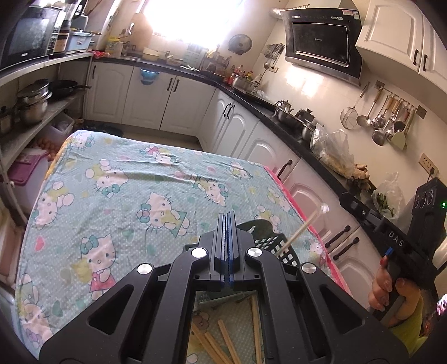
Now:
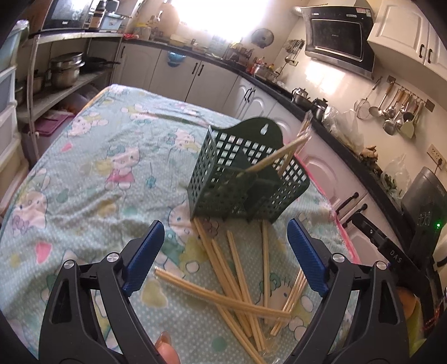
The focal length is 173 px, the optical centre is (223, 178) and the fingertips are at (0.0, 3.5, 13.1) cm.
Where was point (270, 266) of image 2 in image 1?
[261, 339]
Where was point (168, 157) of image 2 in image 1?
[145, 243]
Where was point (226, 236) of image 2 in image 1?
[218, 325]
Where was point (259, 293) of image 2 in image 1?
[252, 363]
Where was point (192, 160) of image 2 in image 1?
[172, 240]
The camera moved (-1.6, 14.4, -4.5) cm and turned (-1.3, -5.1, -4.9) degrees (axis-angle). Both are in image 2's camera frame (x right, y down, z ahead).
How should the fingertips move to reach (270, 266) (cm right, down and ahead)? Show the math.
Match in image 1: (261, 339)
Lens distortion: too large to triangulate
Depth ~ 24.8 cm
Right of the camera ~ 7.7 cm
Down from the camera ~ 14.3 cm
Offset = (right, down, depth) - fingertips = (7.7, 14.3, 24.8) - (0.0, 3.5, 13.1) = (7.7, 10.8, 11.7) cm
Is that point where the fingertips would close? no
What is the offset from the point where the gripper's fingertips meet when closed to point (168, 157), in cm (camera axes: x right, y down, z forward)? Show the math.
Match in image 1: (145, 243)
Lens distortion: too large to triangulate
Depth ~ 33.7 cm
Right of the camera ~ -11.1 cm
Down from the camera ~ -4.3 cm
Offset = (right, down, depth) - fingertips = (-11.1, -4.3, 33.7) - (0.0, 3.5, 13.1) = (-11.1, -7.8, 20.6) cm
Is that point where the fingertips would close? no
